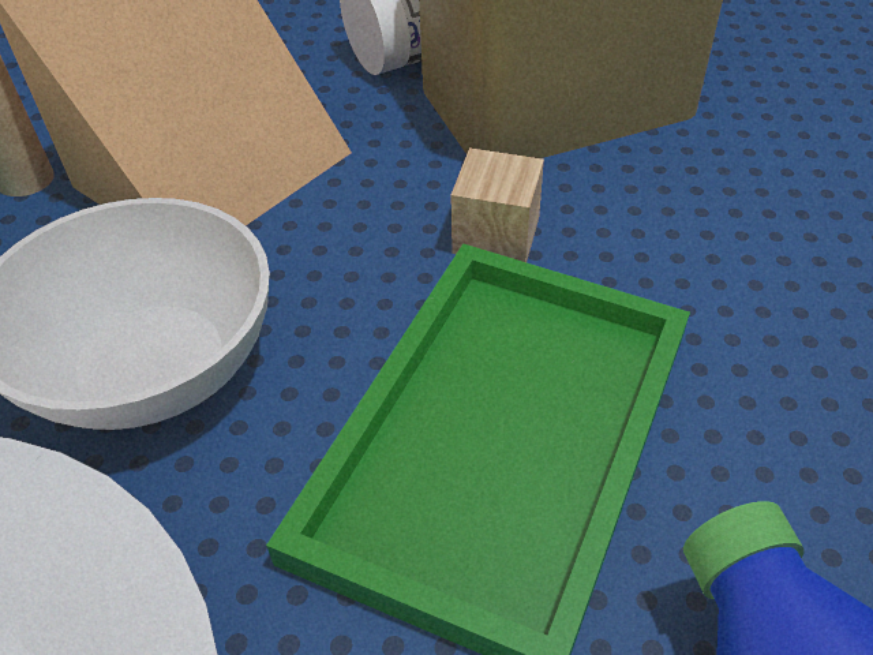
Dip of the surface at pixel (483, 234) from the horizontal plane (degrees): 90 degrees
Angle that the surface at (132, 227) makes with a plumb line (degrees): 18 degrees
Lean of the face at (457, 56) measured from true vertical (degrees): 0 degrees
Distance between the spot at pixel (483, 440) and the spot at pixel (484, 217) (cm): 10 cm
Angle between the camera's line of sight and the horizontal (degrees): 48 degrees
